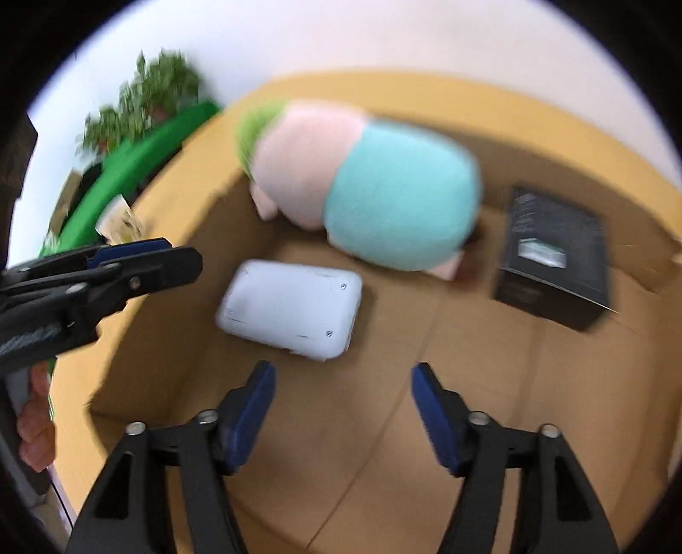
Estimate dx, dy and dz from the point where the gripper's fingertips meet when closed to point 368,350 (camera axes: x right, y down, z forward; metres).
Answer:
(0.017, 0.003, 0.054)

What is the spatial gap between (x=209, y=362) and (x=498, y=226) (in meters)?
0.288

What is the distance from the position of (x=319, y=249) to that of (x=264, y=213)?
2.38 inches

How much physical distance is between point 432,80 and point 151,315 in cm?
66.5

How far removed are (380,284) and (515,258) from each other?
10.6 centimetres

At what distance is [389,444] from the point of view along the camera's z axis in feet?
0.496

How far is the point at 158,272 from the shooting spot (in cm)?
7.7

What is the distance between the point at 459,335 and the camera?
6.89 inches

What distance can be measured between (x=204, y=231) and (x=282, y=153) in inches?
2.98

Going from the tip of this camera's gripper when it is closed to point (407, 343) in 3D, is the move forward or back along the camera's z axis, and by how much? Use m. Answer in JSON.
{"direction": "forward", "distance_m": 0.051}

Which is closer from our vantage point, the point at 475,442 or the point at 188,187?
the point at 475,442

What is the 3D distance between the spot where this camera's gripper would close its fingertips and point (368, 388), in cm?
5.3

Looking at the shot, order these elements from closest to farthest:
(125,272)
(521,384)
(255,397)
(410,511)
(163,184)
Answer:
(125,272)
(255,397)
(410,511)
(521,384)
(163,184)

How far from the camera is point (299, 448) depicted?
16.0 cm

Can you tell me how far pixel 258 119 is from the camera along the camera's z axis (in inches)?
5.65

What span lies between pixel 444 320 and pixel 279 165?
159mm

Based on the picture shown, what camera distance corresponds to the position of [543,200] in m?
0.163

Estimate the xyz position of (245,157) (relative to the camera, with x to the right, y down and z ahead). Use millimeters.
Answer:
(-69, -97, 158)

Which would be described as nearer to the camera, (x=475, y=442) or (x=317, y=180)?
(x=475, y=442)

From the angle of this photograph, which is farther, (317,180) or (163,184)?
(163,184)

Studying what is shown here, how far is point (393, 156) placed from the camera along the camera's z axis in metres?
0.135

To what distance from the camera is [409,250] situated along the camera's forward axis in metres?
0.161

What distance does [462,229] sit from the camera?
0.460 feet

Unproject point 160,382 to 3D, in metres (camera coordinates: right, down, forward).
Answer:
(-0.141, 0.068, 0.159)

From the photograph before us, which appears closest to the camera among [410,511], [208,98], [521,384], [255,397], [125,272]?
[125,272]

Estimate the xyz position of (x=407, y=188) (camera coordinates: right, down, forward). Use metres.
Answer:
(0.037, -0.060, 0.137)

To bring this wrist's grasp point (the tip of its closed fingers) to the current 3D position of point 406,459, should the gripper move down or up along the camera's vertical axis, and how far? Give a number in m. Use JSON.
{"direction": "down", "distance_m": 0.072}
